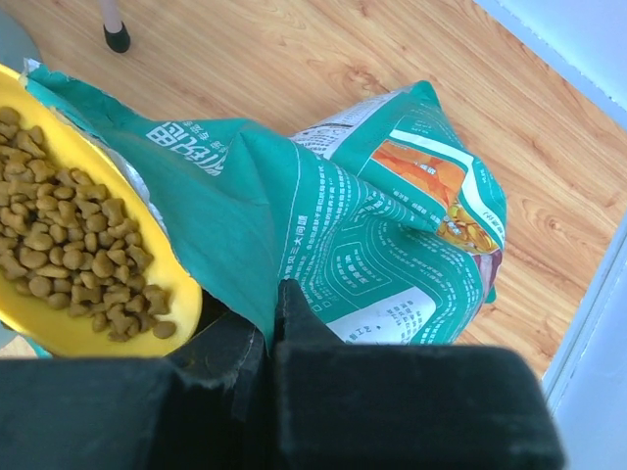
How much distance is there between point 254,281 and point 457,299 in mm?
142

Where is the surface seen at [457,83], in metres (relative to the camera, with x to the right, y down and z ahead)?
(0.154, -0.163, 0.458)

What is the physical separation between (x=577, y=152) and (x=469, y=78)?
16.3cm

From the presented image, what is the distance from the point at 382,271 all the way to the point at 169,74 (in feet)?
0.945

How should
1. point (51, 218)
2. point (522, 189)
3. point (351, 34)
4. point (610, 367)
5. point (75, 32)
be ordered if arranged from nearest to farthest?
point (51, 218) < point (75, 32) < point (351, 34) < point (522, 189) < point (610, 367)

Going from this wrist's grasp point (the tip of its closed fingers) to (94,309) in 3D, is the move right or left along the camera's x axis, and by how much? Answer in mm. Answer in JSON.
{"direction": "left", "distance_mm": 60}

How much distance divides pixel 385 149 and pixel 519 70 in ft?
1.060

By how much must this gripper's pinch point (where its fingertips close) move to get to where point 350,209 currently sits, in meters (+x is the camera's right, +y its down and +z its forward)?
(0.029, -0.029, 0.043)

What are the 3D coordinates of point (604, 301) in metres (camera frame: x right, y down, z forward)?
(0.378, 0.086, 0.560)

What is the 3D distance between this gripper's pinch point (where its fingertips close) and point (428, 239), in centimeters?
11.0

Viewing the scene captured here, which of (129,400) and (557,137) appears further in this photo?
(557,137)

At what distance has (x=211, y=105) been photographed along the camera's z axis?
1.267 feet

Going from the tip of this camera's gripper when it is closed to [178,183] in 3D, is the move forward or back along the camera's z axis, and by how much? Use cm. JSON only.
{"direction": "back", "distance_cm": 3.4}

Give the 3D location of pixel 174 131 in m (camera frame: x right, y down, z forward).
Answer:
(-0.050, -0.037, 0.150)

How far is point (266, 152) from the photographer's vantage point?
0.538 ft

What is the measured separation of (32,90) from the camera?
0.390ft

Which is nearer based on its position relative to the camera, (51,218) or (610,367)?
(51,218)

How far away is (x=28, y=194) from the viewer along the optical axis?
131mm

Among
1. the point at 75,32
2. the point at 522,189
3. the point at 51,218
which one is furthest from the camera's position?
the point at 522,189

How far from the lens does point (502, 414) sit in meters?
0.031

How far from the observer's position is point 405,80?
17.34 inches

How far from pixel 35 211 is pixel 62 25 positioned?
30.5 cm

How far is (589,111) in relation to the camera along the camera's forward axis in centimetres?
50.8

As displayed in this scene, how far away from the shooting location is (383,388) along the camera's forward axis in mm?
32

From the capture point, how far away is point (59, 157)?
137 mm

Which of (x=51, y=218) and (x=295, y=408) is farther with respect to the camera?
(x=51, y=218)

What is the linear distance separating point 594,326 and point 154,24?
62.6cm
